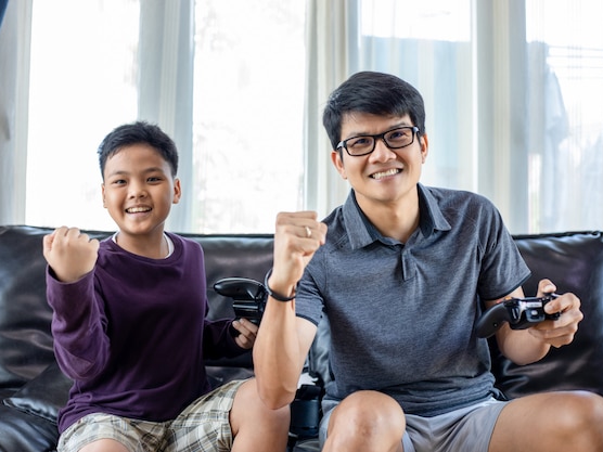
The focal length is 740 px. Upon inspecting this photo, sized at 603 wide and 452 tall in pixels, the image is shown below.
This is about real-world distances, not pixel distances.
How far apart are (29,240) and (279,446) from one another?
1048 millimetres

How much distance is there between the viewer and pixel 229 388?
1.63m

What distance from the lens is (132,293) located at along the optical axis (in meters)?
1.64

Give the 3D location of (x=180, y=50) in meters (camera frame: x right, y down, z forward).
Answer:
(-0.42, -0.61, 2.58)

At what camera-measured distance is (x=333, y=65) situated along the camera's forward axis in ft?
8.55

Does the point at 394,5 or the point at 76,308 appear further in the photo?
the point at 394,5

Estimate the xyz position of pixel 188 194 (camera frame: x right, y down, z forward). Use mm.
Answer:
(-393, -109, 2567)

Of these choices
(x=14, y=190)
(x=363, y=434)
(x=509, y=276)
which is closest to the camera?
(x=363, y=434)

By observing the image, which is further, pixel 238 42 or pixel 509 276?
pixel 238 42

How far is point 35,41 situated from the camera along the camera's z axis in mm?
2545

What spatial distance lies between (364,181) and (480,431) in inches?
22.9

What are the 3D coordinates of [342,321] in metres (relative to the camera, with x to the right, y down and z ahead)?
(0.09, 0.21, 1.65)

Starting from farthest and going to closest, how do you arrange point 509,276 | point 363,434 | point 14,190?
point 14,190
point 509,276
point 363,434

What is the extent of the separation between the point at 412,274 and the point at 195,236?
2.50 feet

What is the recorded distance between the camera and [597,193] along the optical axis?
2.72m

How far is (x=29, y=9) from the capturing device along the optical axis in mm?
2530

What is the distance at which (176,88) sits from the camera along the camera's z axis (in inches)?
101

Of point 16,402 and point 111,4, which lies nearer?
point 16,402

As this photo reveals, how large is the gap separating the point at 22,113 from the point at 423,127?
148cm

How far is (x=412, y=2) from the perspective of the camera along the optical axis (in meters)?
2.67

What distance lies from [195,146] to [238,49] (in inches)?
14.8

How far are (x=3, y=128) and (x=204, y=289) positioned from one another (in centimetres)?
115

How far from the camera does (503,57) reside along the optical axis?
271 centimetres
